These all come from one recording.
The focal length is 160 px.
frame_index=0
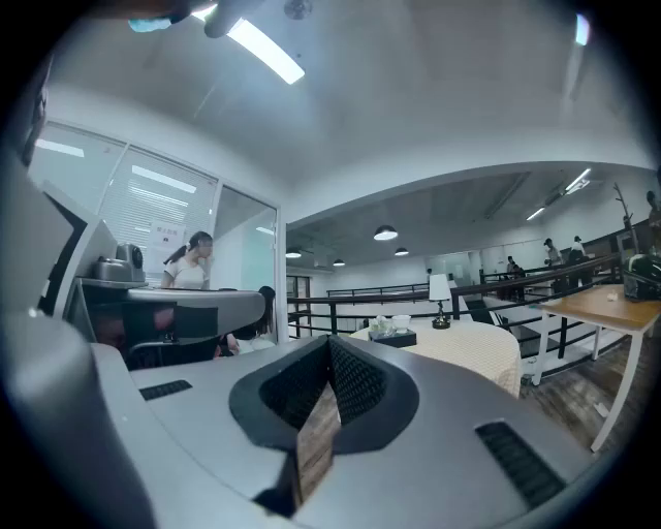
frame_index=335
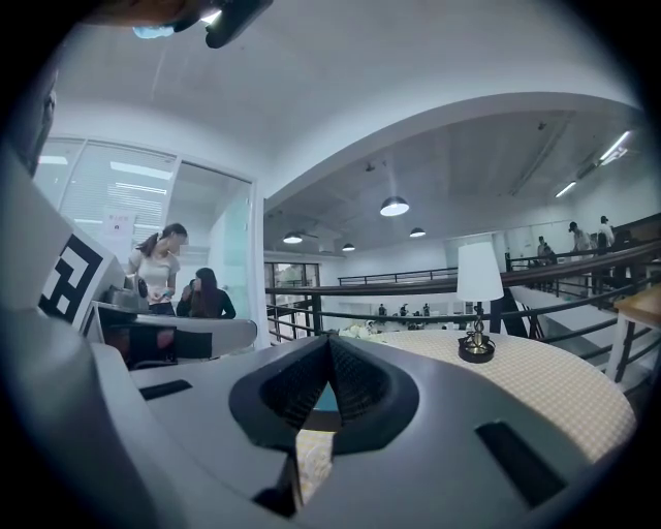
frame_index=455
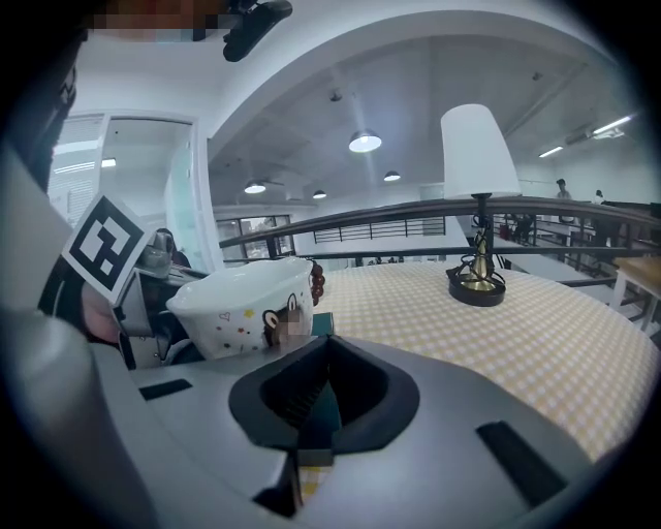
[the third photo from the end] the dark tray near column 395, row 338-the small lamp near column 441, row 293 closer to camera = dark tray
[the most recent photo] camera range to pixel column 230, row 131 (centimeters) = 115
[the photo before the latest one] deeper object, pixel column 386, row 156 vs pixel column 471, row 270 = pixel column 386, row 156
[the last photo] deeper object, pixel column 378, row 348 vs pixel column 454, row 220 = pixel column 454, row 220
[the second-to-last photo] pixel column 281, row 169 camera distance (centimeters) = 176
